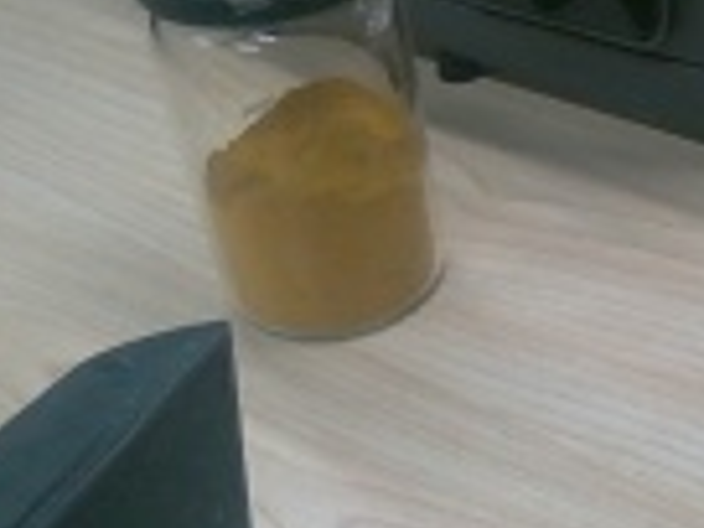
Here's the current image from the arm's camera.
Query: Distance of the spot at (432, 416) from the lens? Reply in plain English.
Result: Close to 268 mm.
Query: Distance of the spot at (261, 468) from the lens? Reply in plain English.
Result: Close to 265 mm.
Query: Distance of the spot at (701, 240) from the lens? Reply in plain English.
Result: Close to 306 mm.
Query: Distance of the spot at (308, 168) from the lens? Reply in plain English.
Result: Close to 270 mm.
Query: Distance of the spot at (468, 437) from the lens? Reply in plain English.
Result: Close to 260 mm.
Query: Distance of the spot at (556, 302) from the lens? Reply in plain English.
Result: Close to 294 mm.
